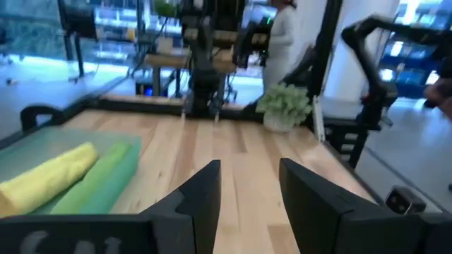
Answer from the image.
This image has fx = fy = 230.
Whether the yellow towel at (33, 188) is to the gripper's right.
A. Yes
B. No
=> B.
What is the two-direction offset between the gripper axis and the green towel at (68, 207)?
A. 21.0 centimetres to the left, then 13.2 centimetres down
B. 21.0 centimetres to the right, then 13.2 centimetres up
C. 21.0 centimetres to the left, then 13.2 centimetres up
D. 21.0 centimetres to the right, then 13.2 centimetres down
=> A.
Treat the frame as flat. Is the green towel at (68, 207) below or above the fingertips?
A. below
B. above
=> A.
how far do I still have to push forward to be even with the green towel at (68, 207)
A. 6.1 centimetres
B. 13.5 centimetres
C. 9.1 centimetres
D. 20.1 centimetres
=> B.
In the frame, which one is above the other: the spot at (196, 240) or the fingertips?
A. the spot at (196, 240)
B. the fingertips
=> B.
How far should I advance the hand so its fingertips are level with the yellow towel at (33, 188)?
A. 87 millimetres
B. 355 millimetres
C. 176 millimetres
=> C.
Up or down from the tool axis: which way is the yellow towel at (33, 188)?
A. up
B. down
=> B.
